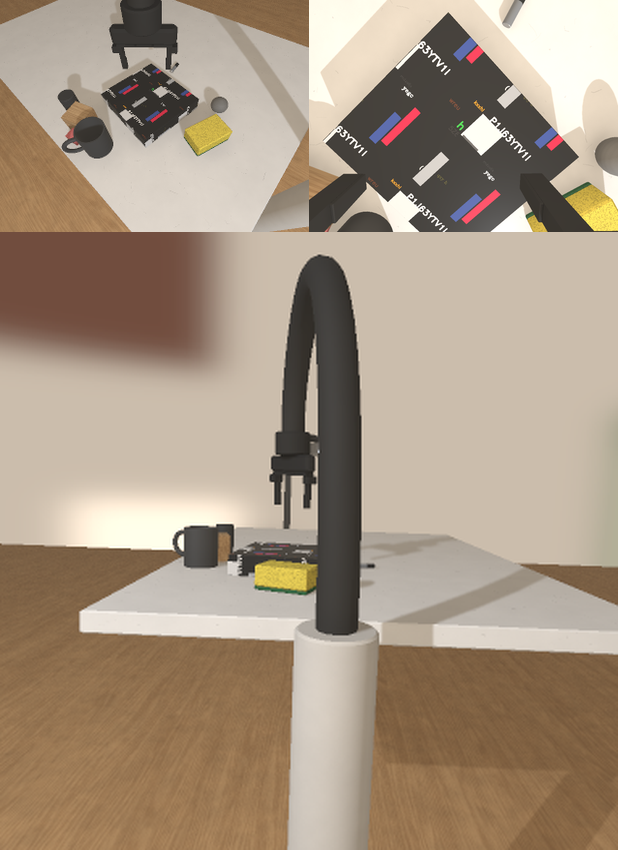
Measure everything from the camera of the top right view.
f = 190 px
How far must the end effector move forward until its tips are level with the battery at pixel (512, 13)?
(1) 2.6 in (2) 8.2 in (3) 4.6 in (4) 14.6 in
(3) 4.6 in

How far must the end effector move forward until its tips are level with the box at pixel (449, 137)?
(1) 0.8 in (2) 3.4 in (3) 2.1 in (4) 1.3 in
(2) 3.4 in

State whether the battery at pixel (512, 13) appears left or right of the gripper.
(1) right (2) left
(1) right

